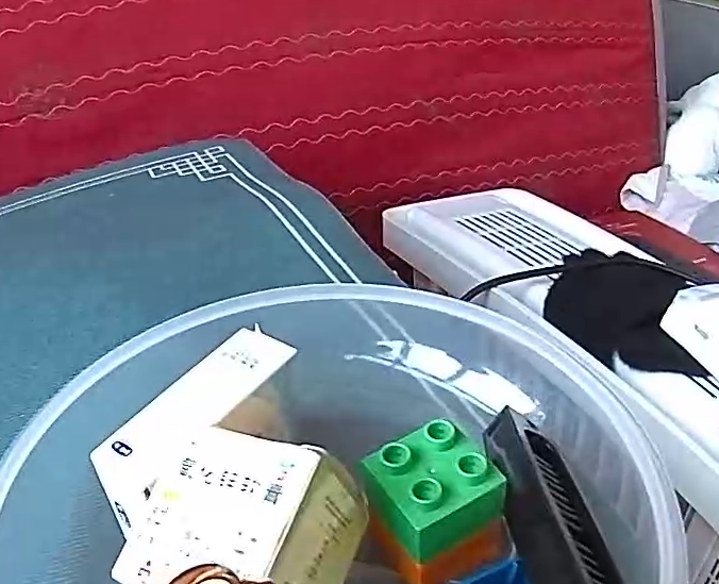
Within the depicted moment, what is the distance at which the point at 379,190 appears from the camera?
0.82 metres

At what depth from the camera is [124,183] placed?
1.793ft

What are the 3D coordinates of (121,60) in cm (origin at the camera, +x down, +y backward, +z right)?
(-25.9, -63.9, -23.4)

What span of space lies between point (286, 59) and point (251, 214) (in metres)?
0.34

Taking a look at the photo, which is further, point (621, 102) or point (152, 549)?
point (621, 102)

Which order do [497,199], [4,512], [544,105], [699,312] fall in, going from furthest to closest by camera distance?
[544,105], [497,199], [699,312], [4,512]

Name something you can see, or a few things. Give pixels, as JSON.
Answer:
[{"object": "clear plastic bowl", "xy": [647, 481]}]

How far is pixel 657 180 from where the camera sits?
1013mm

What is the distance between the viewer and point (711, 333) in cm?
42.9

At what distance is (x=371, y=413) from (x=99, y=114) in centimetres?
53.1

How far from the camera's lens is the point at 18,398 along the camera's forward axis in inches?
11.27

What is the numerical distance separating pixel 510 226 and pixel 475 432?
0.49 metres

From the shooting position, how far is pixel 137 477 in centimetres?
17.4

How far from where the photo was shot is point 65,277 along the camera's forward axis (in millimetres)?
397

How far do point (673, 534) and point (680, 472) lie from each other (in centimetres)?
26.5

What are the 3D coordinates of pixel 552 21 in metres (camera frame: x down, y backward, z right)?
(-0.400, -0.867, 0.289)

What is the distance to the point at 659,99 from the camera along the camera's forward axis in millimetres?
1009

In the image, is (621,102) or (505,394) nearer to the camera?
(505,394)
